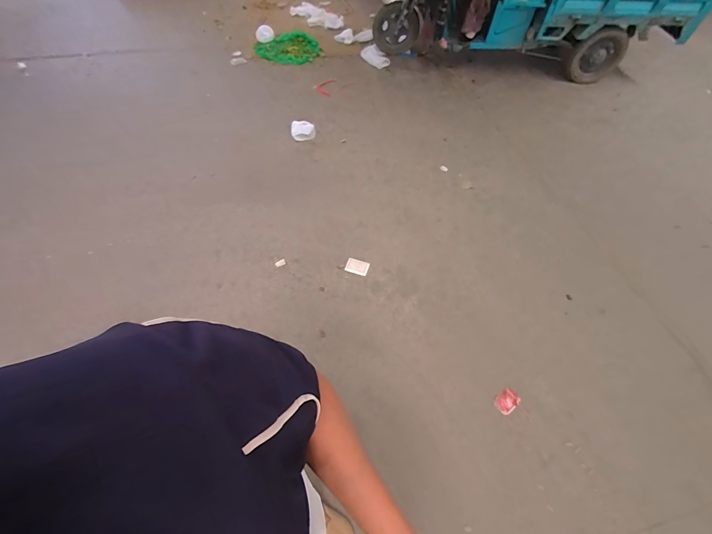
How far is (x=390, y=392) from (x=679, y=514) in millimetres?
1091

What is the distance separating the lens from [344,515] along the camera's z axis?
1066 millimetres

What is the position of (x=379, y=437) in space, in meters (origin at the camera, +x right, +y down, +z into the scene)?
(0.090, 0.652, 1.237)

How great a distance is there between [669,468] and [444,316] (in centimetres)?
99.7

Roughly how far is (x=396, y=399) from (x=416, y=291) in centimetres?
54.8

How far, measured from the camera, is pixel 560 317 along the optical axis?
159.4cm

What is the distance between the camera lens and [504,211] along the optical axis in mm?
2056

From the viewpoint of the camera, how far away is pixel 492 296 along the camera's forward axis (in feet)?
5.397

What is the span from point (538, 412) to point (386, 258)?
0.970 m

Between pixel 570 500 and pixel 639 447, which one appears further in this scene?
pixel 639 447

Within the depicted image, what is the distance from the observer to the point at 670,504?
1.169 m

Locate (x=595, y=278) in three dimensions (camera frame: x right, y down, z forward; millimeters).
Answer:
(1304, 62, 1758)

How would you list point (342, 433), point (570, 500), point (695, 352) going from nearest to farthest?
1. point (342, 433)
2. point (570, 500)
3. point (695, 352)

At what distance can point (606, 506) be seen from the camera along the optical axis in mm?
1139

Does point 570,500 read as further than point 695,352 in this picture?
No

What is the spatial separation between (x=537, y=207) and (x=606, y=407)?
1239mm

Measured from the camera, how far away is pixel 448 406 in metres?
1.284

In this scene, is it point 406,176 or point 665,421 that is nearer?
point 665,421

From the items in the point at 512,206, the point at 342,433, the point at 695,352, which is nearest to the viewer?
the point at 342,433

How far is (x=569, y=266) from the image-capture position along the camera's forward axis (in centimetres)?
180.5

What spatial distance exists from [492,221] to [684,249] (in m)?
1.083

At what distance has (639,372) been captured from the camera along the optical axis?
1.478 m

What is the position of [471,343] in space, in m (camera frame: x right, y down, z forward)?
(0.525, 0.346, 1.467)
